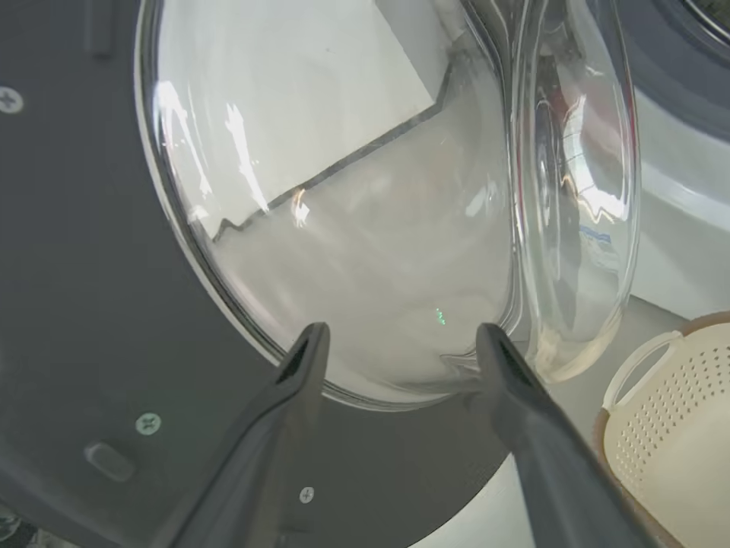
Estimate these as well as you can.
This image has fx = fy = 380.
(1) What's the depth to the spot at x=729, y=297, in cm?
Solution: 39.8 cm
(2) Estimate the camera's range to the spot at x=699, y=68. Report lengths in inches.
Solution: 11.1 in
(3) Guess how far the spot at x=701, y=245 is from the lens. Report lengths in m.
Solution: 0.384 m
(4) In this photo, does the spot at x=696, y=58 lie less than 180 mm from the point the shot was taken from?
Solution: no
